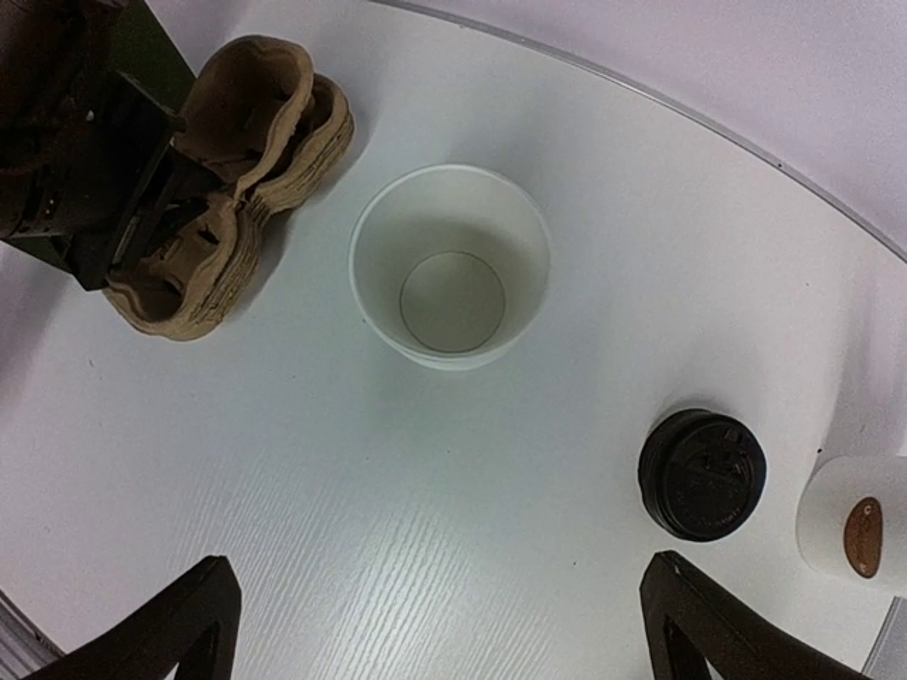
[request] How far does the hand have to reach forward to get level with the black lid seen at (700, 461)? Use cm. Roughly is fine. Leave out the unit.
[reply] 16
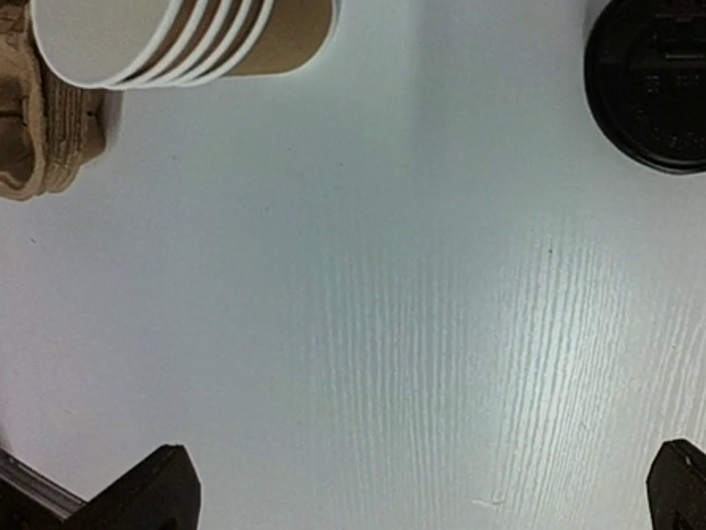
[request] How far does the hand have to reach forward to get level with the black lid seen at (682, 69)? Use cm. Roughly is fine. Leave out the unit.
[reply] 15
